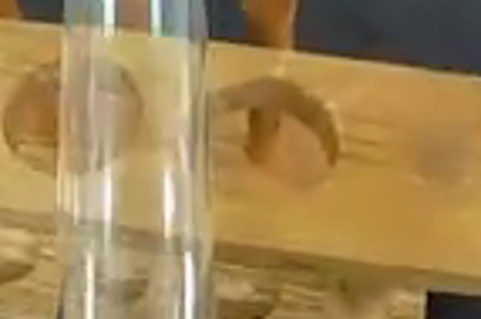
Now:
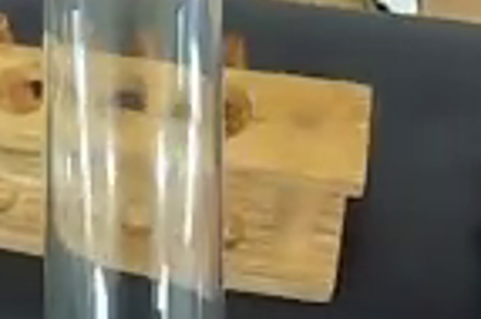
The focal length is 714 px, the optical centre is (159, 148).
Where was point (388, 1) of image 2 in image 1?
out of view
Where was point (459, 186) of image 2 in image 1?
out of view
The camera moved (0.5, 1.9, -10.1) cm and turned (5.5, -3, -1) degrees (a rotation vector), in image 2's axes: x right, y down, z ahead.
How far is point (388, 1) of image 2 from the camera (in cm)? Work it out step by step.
Match in image 1: out of view, so can't triangulate
Estimated depth ≈ 133.2 cm
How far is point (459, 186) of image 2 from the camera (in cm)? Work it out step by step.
Match in image 1: out of view, so can't triangulate
Estimated depth ≈ 27.8 cm
